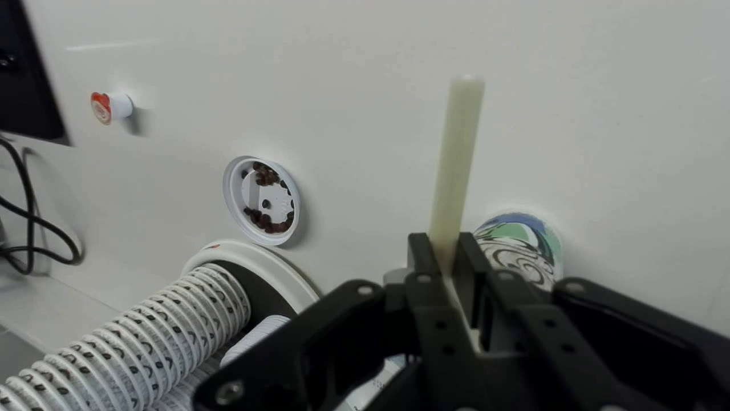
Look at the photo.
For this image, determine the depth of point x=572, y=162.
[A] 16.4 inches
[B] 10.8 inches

B

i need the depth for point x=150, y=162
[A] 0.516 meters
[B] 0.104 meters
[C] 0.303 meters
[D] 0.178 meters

A

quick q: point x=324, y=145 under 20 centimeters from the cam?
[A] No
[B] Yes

A

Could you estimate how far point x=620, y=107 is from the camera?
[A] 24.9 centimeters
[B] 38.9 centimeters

A

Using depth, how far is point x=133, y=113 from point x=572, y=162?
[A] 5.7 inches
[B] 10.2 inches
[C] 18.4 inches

C

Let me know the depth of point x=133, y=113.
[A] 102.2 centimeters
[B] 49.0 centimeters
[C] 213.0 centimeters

B

